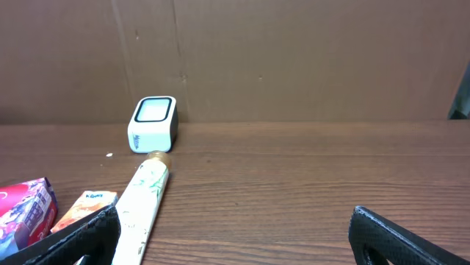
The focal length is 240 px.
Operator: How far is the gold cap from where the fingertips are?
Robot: approx. 0.352 metres
